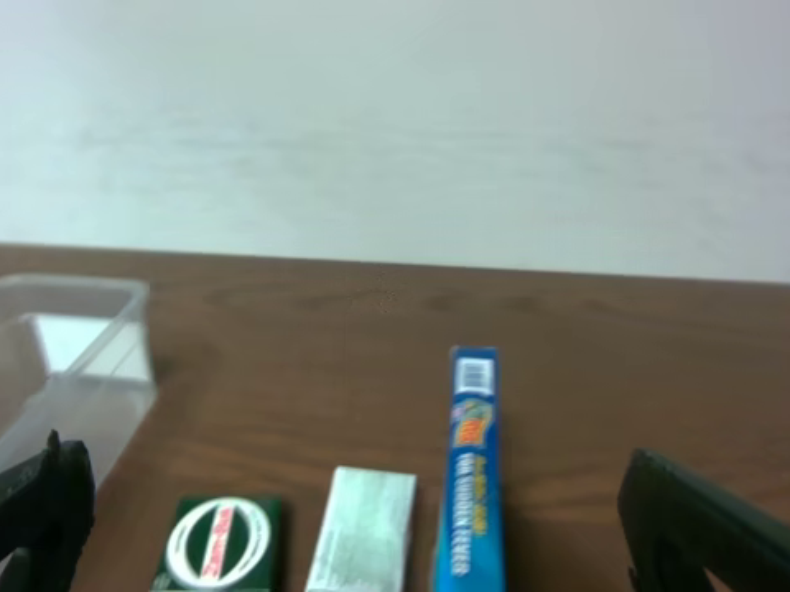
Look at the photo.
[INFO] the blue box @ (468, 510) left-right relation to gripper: Right.
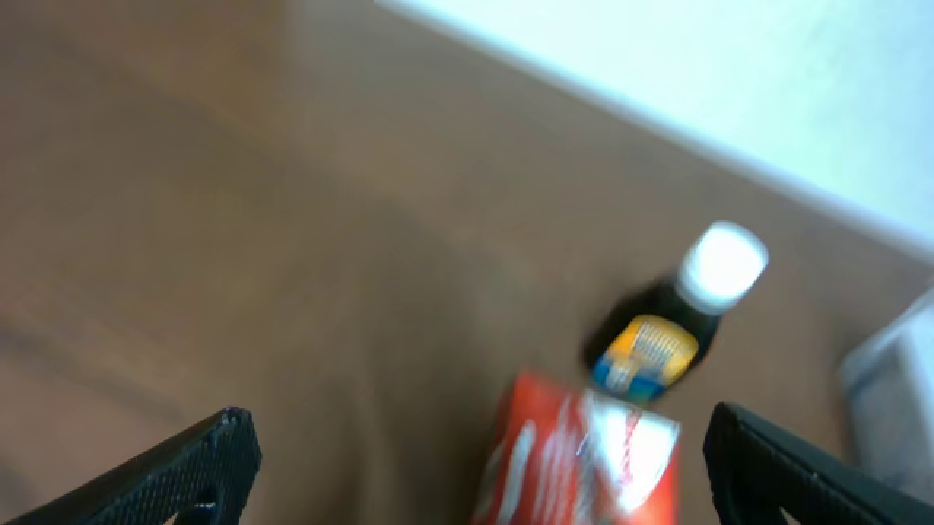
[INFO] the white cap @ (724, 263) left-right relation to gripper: Right.
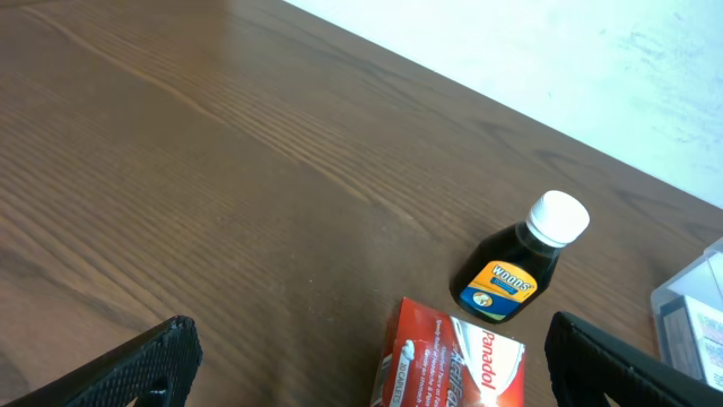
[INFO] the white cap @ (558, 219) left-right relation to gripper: Right.
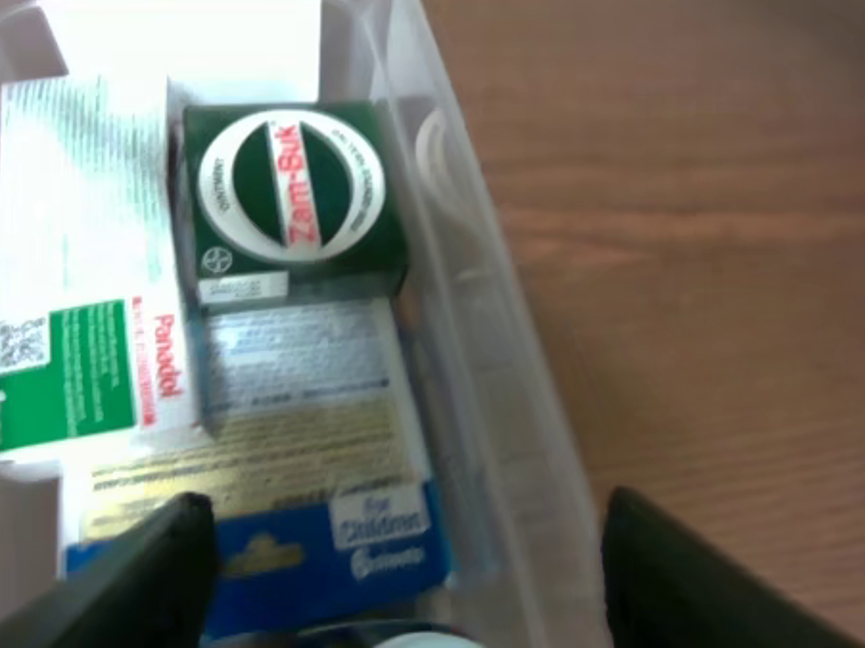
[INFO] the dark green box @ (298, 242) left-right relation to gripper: Left.
